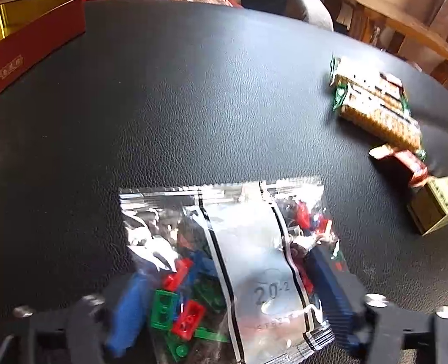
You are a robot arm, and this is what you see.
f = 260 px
Camera-wise, the red wrapped sweet near (399,163) or the small gold box near (441,203), which is closer?

the small gold box

Determine whether point (36,302) or point (220,51) is closer to the camera.

point (36,302)

how far is it the small gold box near (441,203) to point (36,302)
(in centimetres)

26.3 centimetres

